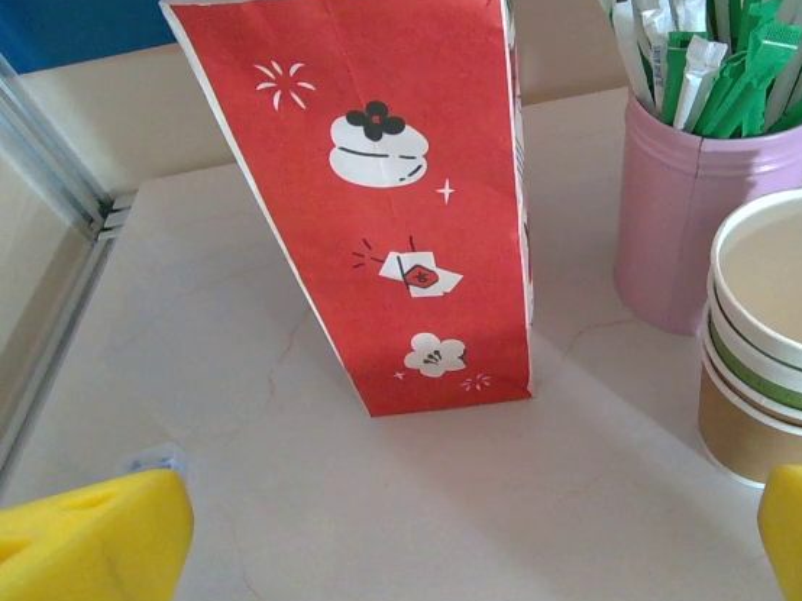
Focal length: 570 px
Give the depth of the red paper bag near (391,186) relative to the camera. Answer in inches. A rough figure will do.
Answer: 9 inches
which way to nudge the arm for the red paper bag, left or right
Answer: left
